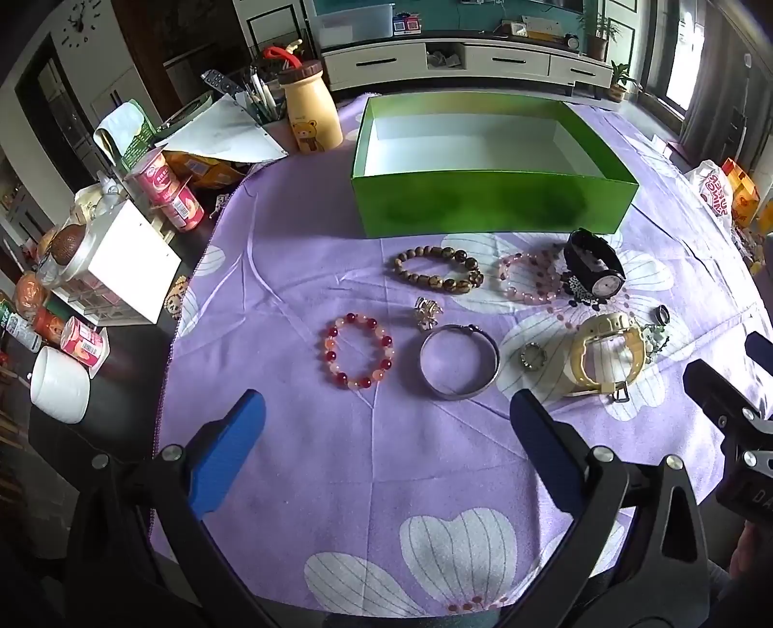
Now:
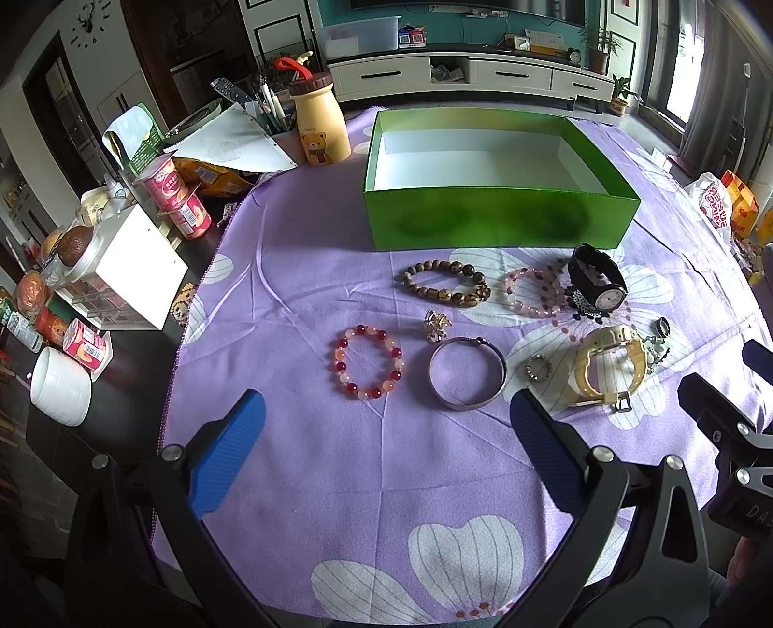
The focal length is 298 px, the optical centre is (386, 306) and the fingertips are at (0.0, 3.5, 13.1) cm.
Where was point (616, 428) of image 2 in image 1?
[614, 419]
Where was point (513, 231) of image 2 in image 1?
[506, 216]
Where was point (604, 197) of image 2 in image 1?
[601, 181]
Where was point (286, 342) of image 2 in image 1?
[276, 333]
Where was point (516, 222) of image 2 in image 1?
[510, 207]
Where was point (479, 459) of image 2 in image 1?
[471, 449]
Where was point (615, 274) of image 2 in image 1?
[613, 259]
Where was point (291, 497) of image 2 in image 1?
[283, 488]
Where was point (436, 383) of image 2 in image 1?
[427, 372]
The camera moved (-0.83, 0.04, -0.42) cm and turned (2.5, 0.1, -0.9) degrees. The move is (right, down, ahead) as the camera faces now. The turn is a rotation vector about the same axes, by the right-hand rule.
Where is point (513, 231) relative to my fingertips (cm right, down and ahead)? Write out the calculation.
Same point in image 1: (506, 216)
Lens distortion: small
Corrected for the turn = (506, 216) rotated by (-2.5, -0.1, 0.9) degrees = (505, 232)
Parallax in x = 505 - 513 = -8 px, too small to triangulate
Depth by eye ≈ 25.6 cm
Right of the camera ≈ 11.9 cm
Down from the camera ≈ -7.0 cm
From the fingertips = (right, down, depth) - fingertips = (11.9, -7.0, 25.6) - (0.0, 3.5, 13.1) = (11.9, -10.5, 12.5) cm
If I closed now, would that point be between the fingertips? no
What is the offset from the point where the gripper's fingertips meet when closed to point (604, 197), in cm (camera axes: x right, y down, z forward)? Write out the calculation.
Same point in image 1: (601, 181)
Lens distortion: too large to triangulate
Depth by eye ≈ 20.5 cm
Right of the camera ≈ 20.0 cm
Down from the camera ≈ -10.0 cm
From the fingertips = (right, down, depth) - fingertips = (20.0, -10.0, 20.5) - (0.0, 3.5, 13.1) = (20.0, -13.5, 7.4) cm
If I closed now, would that point be between the fingertips? no
